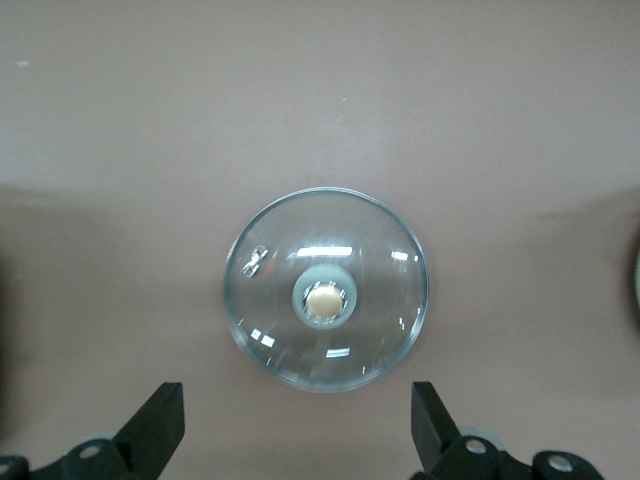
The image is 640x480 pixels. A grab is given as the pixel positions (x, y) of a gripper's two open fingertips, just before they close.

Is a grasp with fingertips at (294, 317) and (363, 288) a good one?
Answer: Yes

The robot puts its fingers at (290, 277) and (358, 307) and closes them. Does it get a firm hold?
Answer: Yes

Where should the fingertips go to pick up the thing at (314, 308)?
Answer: [[286, 297], [363, 293]]

